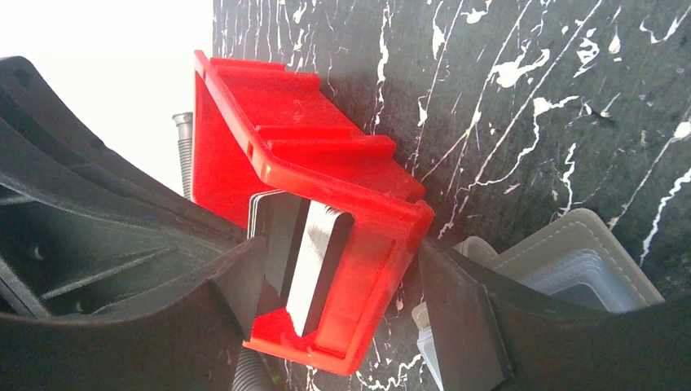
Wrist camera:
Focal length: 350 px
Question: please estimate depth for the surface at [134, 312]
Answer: Approximately 2.8 in.

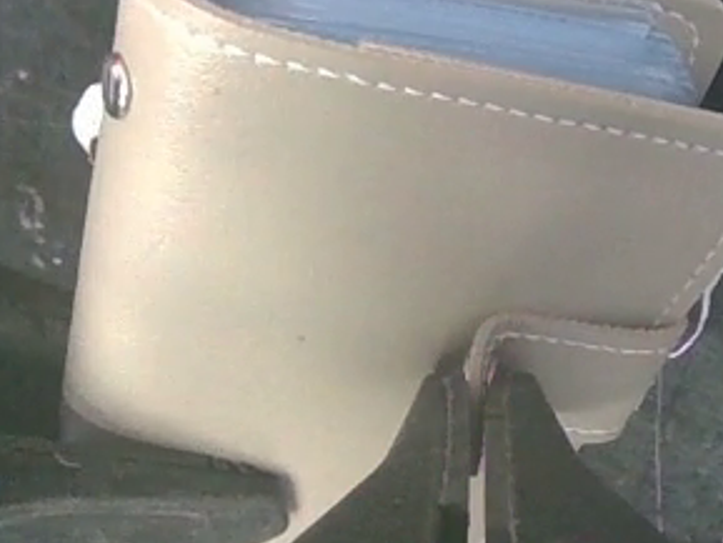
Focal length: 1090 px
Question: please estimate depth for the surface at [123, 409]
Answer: Approximately 6.1 in.

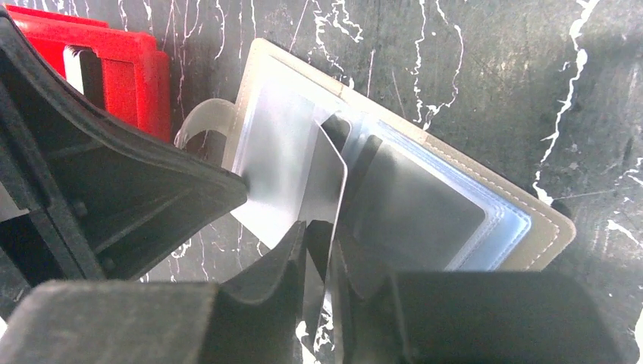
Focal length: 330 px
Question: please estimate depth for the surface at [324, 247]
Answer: Approximately 5.5 in.

